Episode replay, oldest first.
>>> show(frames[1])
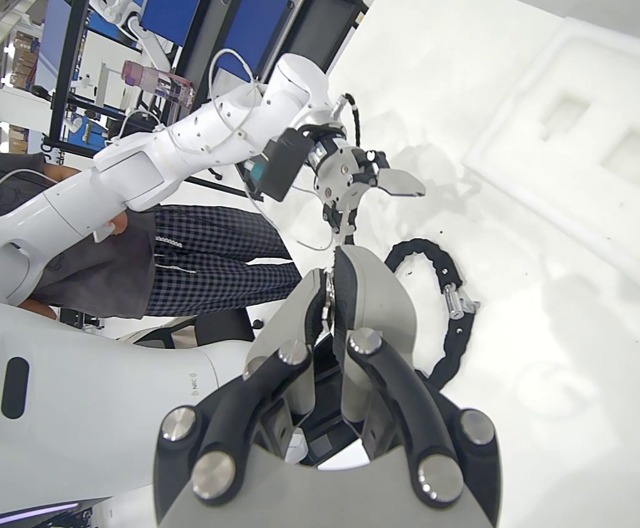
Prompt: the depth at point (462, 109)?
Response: About 453 mm

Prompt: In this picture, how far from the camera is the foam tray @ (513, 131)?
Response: About 363 mm

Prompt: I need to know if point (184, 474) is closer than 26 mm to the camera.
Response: No

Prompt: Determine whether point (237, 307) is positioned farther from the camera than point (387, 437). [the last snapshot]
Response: Yes

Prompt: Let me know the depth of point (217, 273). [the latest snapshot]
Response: About 959 mm

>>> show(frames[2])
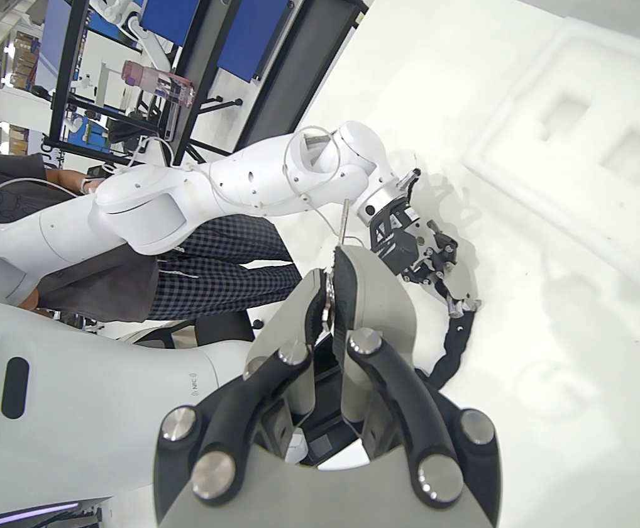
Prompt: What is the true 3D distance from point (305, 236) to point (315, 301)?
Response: About 608 mm

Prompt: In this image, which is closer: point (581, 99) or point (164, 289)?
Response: Point (581, 99)

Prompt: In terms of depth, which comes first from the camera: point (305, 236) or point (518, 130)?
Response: Point (518, 130)

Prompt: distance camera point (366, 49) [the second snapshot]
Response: About 617 mm

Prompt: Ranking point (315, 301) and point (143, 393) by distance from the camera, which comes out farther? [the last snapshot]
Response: Point (143, 393)

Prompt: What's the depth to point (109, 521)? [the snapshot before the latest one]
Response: About 3176 mm

